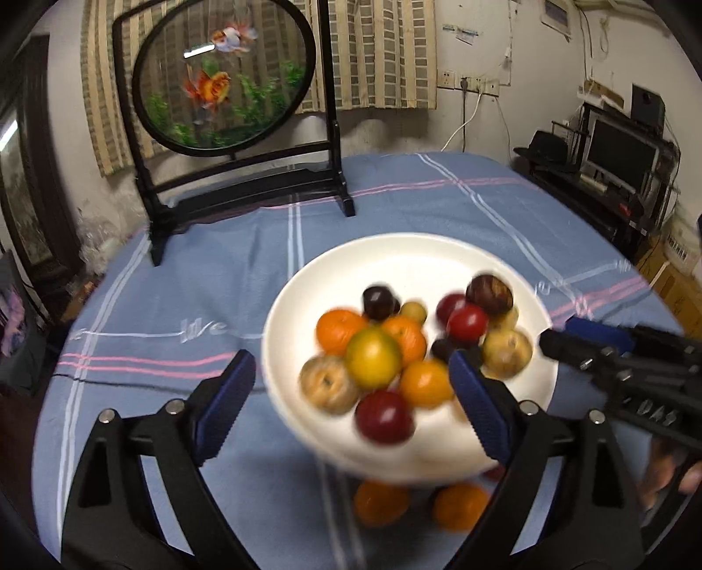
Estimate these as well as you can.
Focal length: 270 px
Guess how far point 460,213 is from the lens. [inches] ~15.2 inches
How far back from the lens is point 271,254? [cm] ~34.6 centimeters
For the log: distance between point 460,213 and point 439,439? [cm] ~32.8 centimeters
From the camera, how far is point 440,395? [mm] ~167 millimeters
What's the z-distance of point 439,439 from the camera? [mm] ~163 millimeters
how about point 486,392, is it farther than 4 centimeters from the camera yes
